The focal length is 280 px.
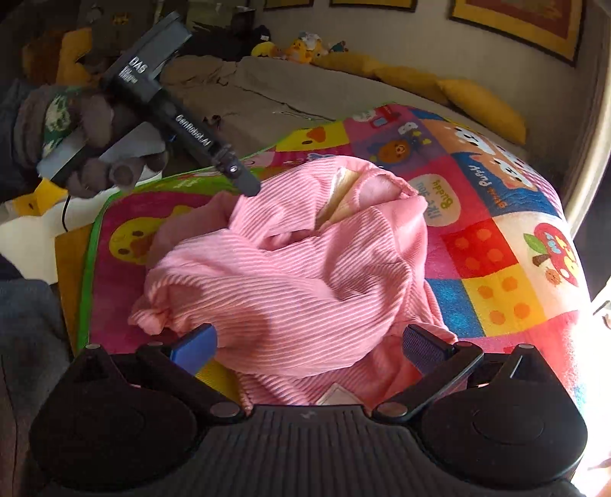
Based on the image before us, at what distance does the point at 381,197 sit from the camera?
29.7cm

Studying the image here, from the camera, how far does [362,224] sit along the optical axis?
26.6 cm

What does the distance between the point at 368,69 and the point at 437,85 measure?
443mm

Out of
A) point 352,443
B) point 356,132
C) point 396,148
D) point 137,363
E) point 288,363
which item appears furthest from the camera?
point 356,132

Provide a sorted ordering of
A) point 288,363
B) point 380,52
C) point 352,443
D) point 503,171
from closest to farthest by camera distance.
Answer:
point 352,443
point 288,363
point 503,171
point 380,52

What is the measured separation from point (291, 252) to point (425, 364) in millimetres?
158

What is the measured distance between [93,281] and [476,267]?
479 mm

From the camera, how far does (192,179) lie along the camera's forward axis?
43.2cm

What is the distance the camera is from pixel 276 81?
162.8 centimetres

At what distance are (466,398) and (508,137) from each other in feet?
3.79

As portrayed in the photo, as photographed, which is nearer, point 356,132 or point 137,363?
point 137,363

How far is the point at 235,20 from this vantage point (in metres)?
2.01

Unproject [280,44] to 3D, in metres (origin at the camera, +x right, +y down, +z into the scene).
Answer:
(-0.231, -1.767, 1.856)

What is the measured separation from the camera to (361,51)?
54.07 inches

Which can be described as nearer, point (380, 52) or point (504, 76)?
point (504, 76)

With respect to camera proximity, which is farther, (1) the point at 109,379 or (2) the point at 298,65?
(2) the point at 298,65

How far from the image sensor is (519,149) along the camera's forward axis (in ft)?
2.67

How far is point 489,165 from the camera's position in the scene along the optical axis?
1.544 feet

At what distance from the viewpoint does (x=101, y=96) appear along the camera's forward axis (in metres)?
0.15

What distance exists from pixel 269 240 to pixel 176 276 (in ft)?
0.36

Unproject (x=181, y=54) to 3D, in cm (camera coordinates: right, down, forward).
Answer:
(-108.6, -175.0, 179.9)

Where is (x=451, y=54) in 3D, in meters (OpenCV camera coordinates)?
(0.720, -1.023, 1.019)

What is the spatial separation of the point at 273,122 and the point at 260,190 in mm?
1063
